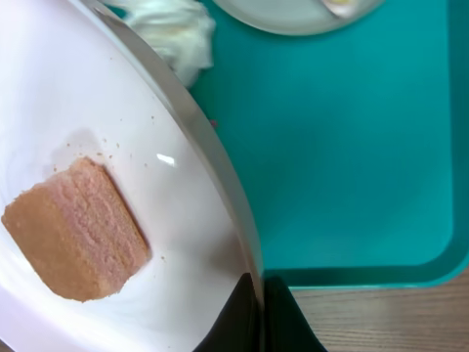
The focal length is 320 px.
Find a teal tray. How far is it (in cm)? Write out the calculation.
Location: (344, 107)
Opposite edges: (335, 32), (337, 287)
Apparent size = √((337 − 335)² + (287 − 32)²) = 255 px
Real size ≈ 22.0 cm
Distance = focal length × real size ÷ apparent size = 320 × 22.0 ÷ 255 = 27.6 cm
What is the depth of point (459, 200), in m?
0.258
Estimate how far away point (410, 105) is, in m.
0.256
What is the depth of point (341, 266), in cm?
29.7
